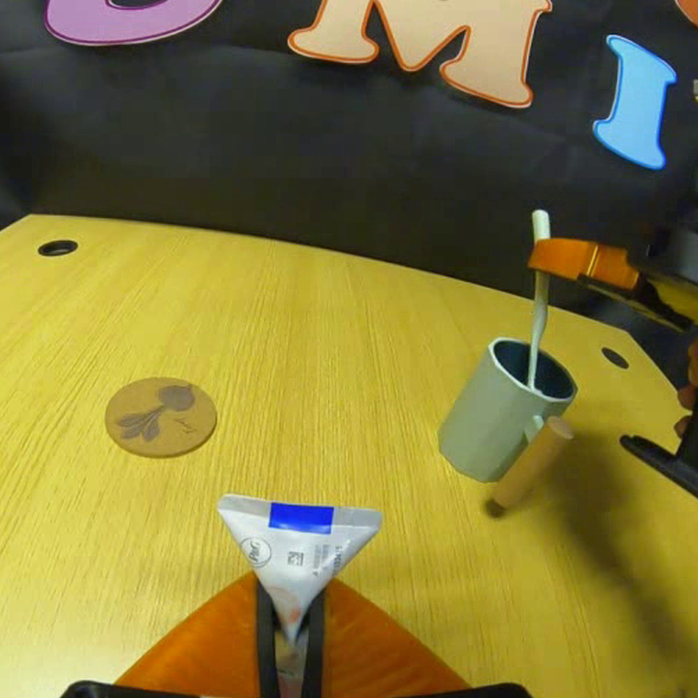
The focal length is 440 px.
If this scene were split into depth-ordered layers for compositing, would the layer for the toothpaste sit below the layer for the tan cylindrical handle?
no
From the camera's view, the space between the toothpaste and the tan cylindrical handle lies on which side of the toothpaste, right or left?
right
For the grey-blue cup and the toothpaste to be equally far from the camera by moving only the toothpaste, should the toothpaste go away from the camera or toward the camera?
away from the camera
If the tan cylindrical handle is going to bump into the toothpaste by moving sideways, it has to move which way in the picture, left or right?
left
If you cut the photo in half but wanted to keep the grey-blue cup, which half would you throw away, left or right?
left
